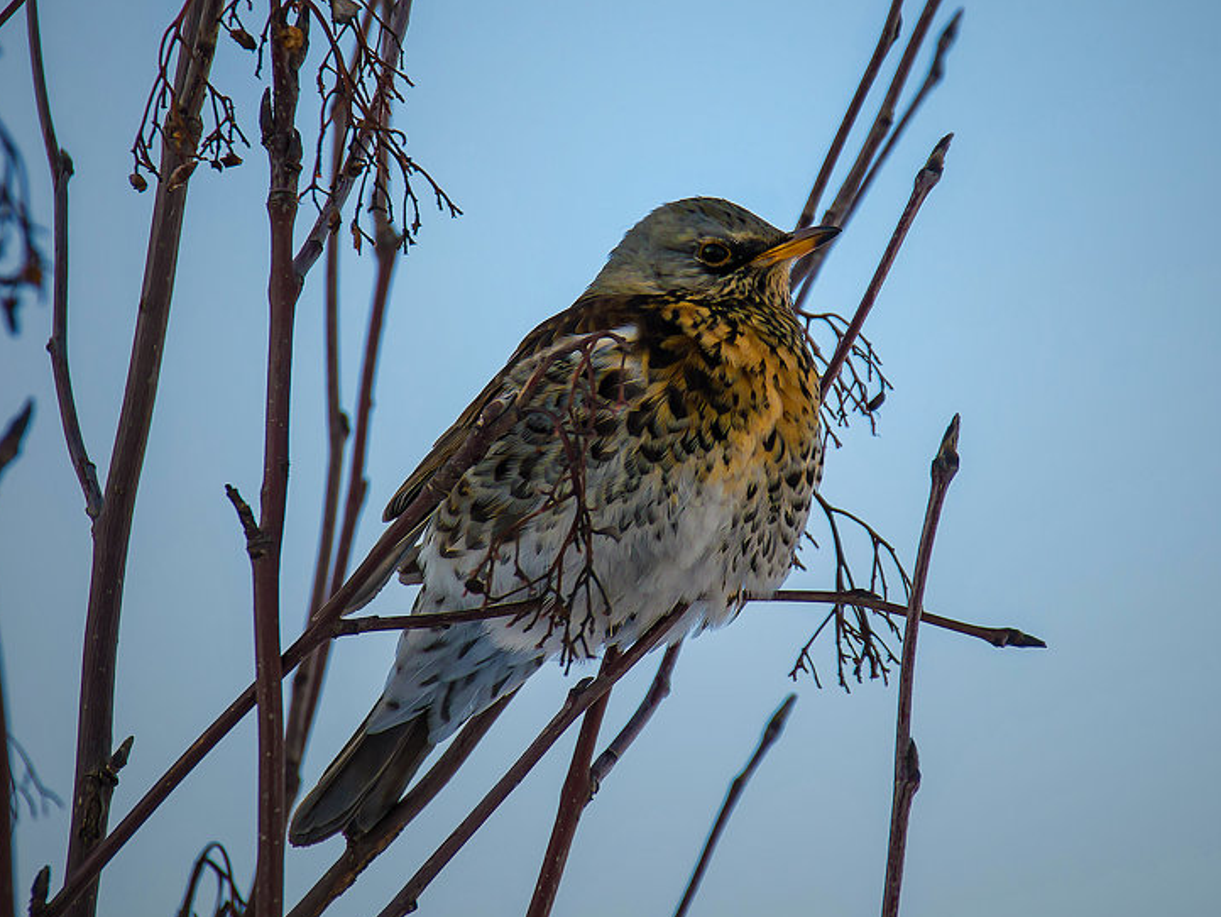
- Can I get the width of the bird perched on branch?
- 0.100 metres.
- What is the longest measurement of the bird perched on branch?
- 0.240 metres.
